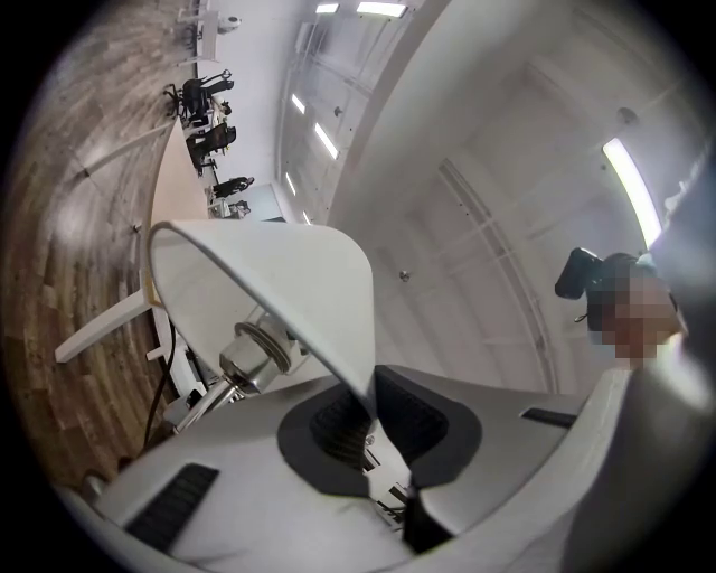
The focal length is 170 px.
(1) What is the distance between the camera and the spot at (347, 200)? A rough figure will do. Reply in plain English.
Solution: The spot at (347, 200) sits about 6 ft away.
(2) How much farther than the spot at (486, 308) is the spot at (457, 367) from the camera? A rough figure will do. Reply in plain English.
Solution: 3 ft behind.
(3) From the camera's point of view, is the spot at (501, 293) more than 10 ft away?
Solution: nope
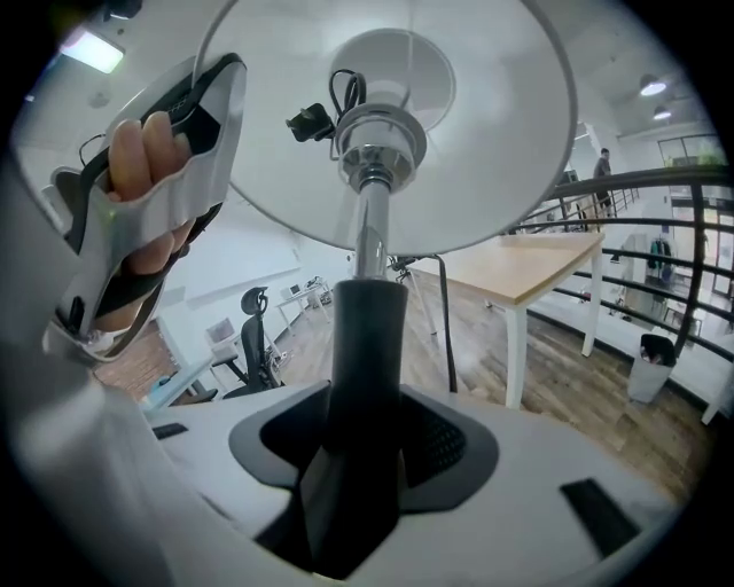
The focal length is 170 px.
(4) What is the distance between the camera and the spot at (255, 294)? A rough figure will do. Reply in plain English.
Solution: The spot at (255, 294) sits about 3 ft away.
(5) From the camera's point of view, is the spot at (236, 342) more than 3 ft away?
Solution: yep
